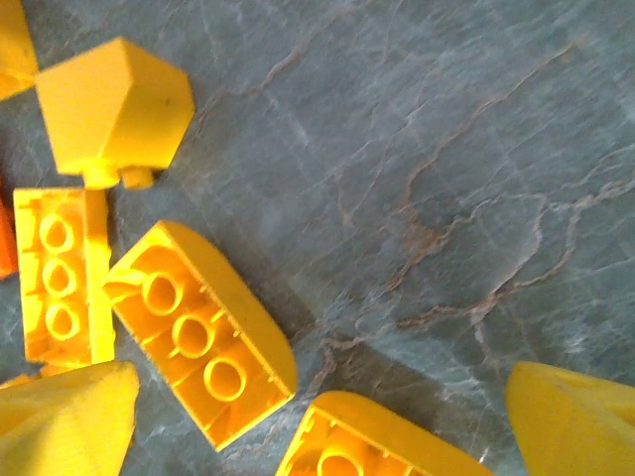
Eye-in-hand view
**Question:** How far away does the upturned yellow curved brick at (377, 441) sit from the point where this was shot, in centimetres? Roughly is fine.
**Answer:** 10 cm

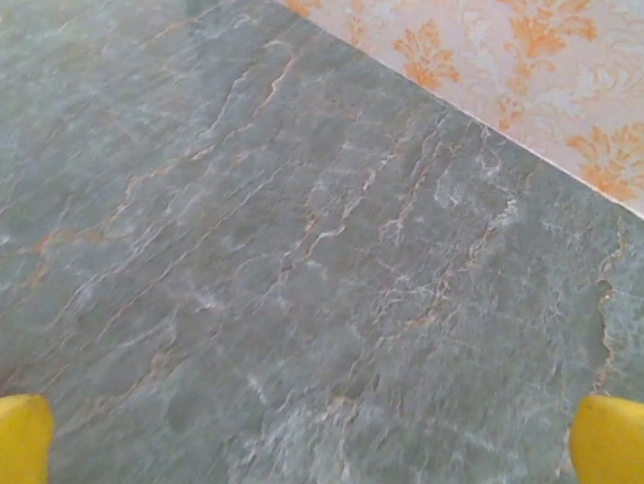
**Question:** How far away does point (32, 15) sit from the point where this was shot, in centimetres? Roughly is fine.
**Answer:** 35 cm

